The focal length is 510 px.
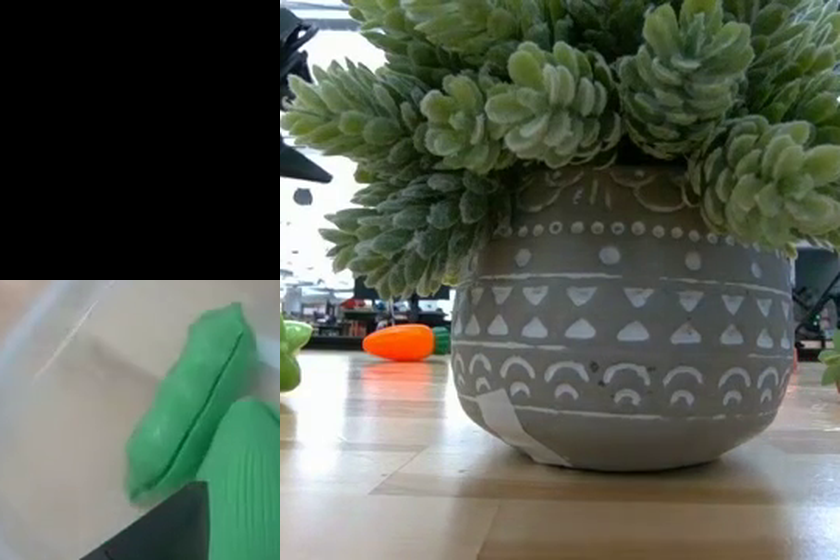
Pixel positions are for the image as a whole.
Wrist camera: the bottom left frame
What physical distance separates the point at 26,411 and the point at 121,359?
2.18 inches

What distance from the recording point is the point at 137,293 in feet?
0.896

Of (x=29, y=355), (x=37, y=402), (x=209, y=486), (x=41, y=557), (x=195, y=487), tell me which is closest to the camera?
(x=195, y=487)

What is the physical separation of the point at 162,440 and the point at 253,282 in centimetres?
9.5

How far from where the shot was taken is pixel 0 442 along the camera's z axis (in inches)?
10.97

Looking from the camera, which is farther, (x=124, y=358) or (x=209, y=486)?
(x=124, y=358)

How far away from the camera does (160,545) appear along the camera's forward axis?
0.076 metres

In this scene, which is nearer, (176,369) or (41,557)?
(176,369)

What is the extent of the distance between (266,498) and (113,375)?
124 millimetres

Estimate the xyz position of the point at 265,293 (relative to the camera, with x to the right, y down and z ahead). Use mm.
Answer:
(59, -60, 237)

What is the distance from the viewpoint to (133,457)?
21.1cm

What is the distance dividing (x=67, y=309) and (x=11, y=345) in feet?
0.077

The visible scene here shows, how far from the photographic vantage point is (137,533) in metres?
0.082

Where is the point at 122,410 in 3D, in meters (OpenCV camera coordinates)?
(-0.007, -0.005, 0.252)

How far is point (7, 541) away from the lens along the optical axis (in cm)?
25.6

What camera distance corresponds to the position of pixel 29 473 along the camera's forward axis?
0.864 ft

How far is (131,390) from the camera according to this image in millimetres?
253
